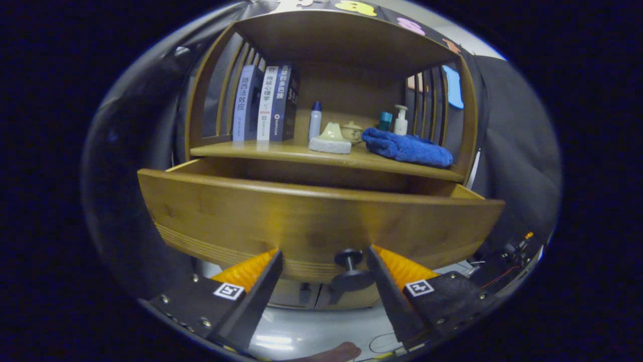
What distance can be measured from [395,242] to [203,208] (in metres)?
0.196

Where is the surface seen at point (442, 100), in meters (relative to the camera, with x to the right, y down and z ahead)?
(0.320, -0.271, 0.295)

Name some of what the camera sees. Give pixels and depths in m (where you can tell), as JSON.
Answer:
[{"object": "drawer", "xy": [311, 216], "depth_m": 0.132}, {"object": "knob", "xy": [350, 269]}]

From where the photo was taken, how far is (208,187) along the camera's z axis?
0.123 m

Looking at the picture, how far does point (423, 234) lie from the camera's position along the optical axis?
144mm

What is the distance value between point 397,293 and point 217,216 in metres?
0.163

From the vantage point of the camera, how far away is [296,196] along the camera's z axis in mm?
126

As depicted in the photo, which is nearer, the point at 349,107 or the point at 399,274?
the point at 399,274

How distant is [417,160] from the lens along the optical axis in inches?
10.77

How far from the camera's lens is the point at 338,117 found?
517 millimetres

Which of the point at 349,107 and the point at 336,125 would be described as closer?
the point at 336,125

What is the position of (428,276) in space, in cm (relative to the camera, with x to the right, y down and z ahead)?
(6.9, 6.7, 7.6)

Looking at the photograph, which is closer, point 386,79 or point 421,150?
point 421,150

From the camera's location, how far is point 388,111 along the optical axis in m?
0.519

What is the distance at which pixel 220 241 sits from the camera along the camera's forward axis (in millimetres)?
145

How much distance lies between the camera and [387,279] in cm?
8.5

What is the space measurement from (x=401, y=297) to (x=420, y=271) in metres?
0.034

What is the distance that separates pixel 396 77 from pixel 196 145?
0.700m
